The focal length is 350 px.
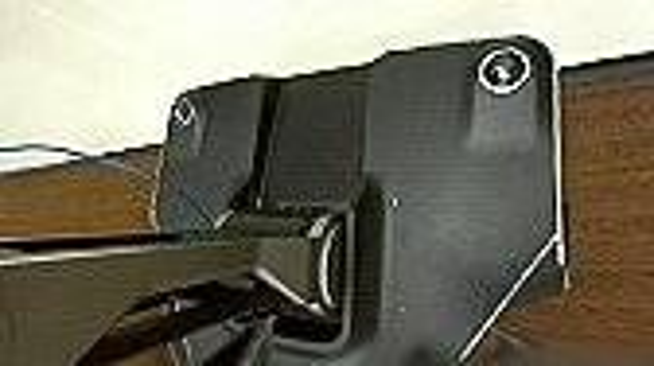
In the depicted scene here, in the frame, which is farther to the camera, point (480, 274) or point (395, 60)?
point (395, 60)

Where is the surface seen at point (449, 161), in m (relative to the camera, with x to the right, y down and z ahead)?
(0.151, -0.026, 0.433)

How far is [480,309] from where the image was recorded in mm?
388

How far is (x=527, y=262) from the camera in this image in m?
0.378

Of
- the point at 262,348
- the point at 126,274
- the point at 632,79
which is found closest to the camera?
the point at 262,348

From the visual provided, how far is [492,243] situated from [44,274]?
398mm

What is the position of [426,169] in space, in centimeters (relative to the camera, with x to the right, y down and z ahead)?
(12.5, -1.7, 44.2)

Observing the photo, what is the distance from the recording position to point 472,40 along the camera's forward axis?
440mm

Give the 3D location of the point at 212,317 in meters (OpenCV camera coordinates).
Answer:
(-0.098, 0.116, 0.302)

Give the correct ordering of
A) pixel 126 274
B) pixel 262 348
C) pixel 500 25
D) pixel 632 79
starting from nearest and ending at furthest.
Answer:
pixel 262 348
pixel 126 274
pixel 632 79
pixel 500 25

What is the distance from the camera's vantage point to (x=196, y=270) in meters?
0.268

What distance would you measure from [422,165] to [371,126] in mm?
89

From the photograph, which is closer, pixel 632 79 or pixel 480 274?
pixel 480 274

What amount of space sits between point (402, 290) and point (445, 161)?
0.165m

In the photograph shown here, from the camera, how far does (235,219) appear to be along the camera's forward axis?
0.459 metres

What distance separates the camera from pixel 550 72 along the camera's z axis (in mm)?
400

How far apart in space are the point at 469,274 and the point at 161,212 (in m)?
0.535

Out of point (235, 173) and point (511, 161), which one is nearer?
point (511, 161)

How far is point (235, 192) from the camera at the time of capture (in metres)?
0.569

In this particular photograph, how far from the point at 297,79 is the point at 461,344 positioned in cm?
47.0

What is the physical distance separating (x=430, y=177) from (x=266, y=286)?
0.234m

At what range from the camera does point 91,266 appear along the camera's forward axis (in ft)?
0.667

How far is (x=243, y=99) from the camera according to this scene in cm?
60.9
